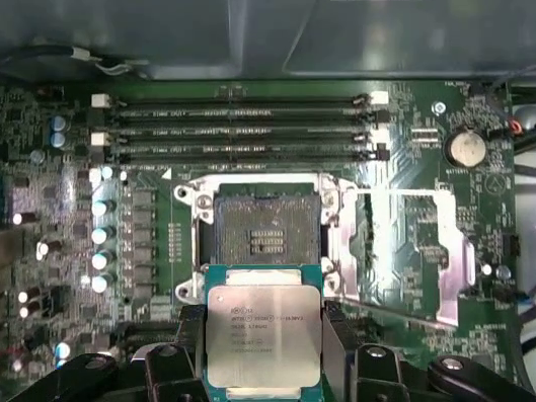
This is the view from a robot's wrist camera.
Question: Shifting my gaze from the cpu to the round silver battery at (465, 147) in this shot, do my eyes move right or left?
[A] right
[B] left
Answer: [A] right

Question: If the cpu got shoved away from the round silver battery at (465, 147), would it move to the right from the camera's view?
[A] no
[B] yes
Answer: [A] no

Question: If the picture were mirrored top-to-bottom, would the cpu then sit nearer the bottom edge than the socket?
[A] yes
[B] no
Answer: [B] no

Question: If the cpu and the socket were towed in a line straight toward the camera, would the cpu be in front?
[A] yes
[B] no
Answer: [A] yes

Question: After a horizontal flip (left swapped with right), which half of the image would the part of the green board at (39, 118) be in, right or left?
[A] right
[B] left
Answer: [A] right

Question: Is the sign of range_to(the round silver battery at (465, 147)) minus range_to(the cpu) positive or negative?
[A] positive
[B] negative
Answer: [A] positive

